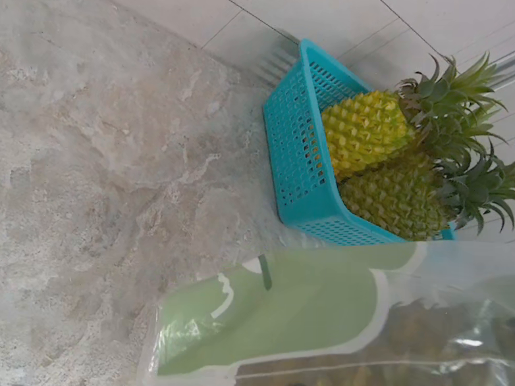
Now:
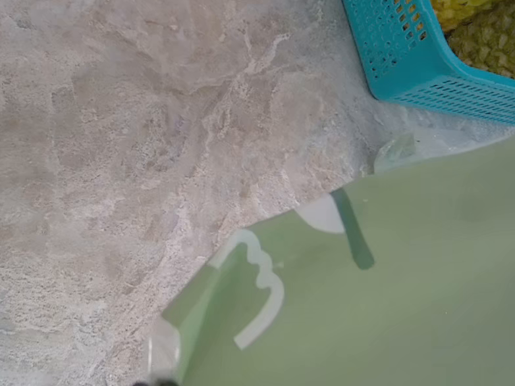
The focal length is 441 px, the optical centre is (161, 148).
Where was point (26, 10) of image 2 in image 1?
[2, 93]
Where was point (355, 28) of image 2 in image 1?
[273, 159]
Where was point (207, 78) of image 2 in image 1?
[145, 180]
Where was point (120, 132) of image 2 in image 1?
[64, 216]
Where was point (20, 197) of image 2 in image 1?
out of view
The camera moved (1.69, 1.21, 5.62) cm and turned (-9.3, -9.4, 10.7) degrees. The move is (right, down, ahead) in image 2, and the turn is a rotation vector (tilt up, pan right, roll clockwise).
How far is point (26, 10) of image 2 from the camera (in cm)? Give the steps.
Match in image 1: (2, 93)
Lens distortion: small, but non-square pixels can throw off triangulation
Estimated depth ≈ 34.2 cm
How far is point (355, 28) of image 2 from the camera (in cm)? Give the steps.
Match in image 1: (273, 159)
Lens distortion: small, but non-square pixels can throw off triangulation
Estimated depth ≈ 51.3 cm
